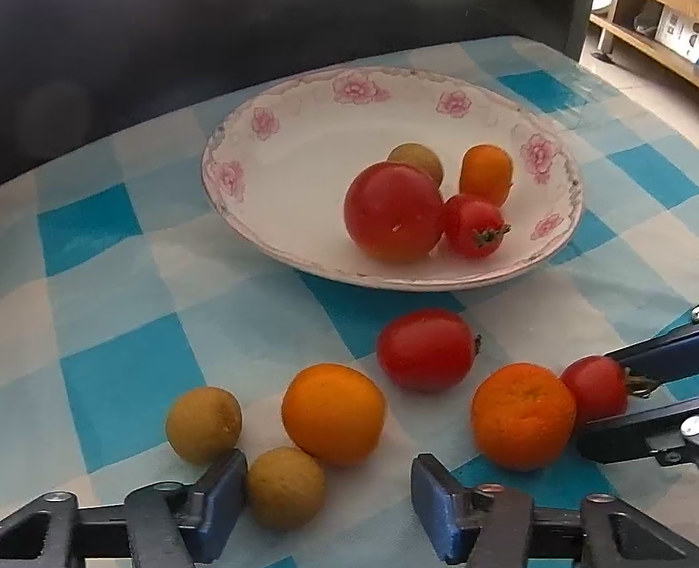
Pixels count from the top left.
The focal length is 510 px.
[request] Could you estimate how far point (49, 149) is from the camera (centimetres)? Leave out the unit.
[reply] 28.2
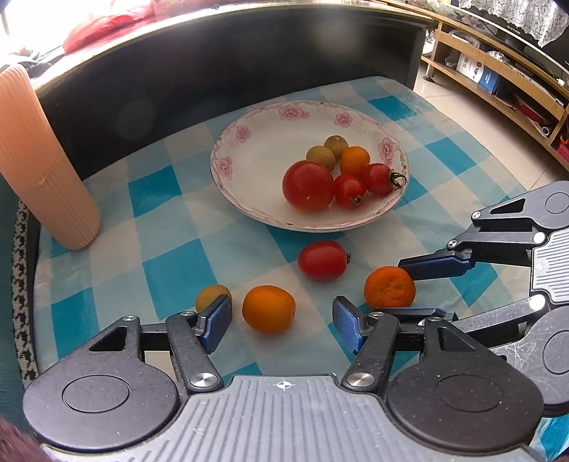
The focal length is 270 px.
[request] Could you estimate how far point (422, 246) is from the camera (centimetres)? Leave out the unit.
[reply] 21.5
